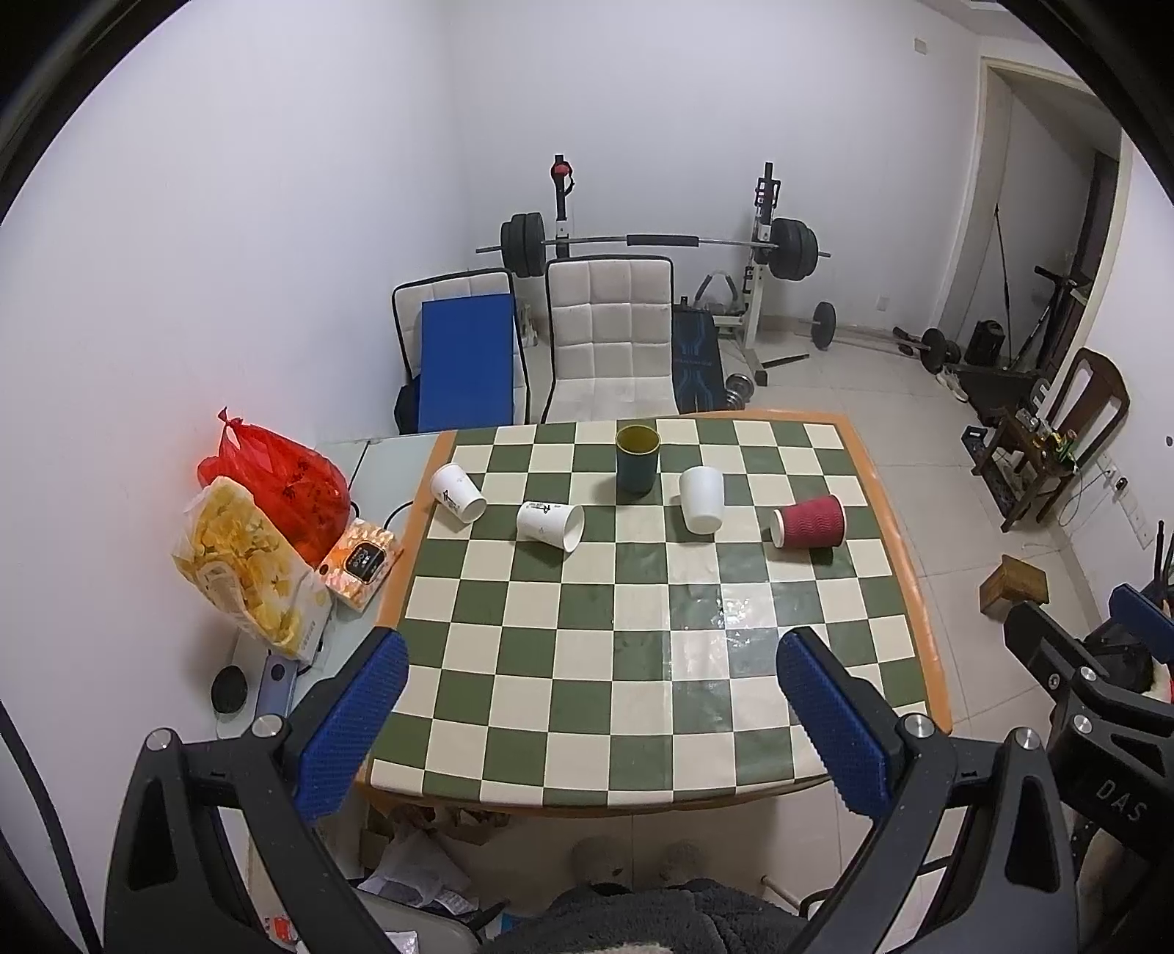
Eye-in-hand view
Taking its longest dimension, the white cup seen at (701,500) measures about 108 millimeters.
Side to side, the width of the white cup seen at (701,500) is about 71 millimeters.
Measured in 3D, the distance from the red bag seen at (276,478) to the yellow snack bag seen at (246,566) is 202 millimeters.
From the lens, the orange box is about 632 millimeters away.
Measured from the camera, the closer of the red ribbed cup seen at (809,522) and the yellow snack bag seen at (246,566) is the yellow snack bag.
The estimated distance from the dark green cup seen at (637,457) to the white cup seen at (701,500) is 118 millimeters.
Relative to the camera, the white cup seen at (701,500) sits at a depth of 669 millimeters.
